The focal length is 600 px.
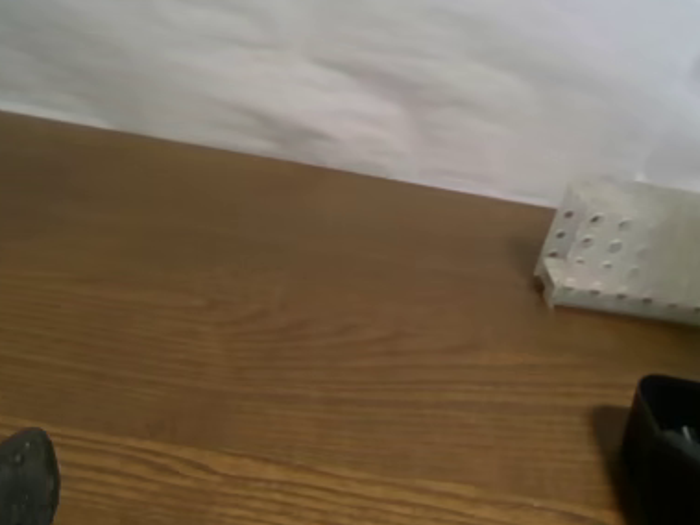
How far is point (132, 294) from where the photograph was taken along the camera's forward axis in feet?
1.33

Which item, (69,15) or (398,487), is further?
(69,15)

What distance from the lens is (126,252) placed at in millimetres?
446

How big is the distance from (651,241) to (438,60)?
26.0 cm

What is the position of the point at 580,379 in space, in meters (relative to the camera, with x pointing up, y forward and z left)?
(-0.079, 0.408, -0.156)

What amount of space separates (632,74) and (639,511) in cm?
42.2

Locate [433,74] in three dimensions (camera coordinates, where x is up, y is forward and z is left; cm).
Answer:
(18.5, 58.6, -8.2)

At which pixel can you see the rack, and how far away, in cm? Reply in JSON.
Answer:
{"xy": [667, 256], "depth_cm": 46.3}

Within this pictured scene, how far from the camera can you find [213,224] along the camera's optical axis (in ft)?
1.65

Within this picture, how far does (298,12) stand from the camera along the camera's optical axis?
1.842 feet

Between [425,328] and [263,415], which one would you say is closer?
[263,415]

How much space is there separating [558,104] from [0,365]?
0.53 meters

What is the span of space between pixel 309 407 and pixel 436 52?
0.38m

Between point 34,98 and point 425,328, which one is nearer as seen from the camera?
point 425,328

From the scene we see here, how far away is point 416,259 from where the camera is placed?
1.669 ft

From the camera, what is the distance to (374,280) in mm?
472

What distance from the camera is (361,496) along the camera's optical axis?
30.1cm

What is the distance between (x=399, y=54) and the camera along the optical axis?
0.58 meters
